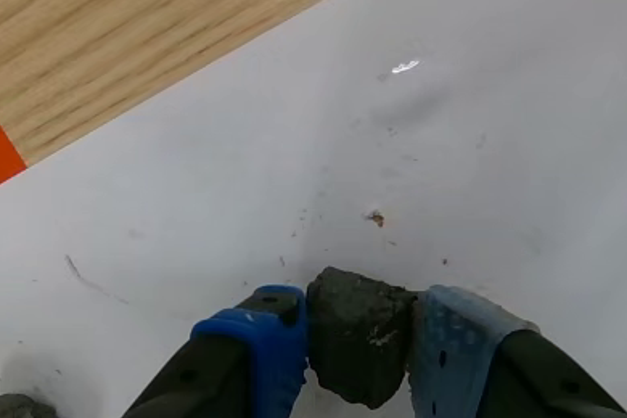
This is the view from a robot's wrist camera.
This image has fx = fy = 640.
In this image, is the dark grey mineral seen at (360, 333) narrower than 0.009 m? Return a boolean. False
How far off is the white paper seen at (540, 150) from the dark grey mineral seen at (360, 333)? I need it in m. Approx. 0.047 m
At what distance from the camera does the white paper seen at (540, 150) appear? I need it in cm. Approx. 11.4 cm
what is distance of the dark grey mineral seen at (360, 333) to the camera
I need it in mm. Approx. 125 mm
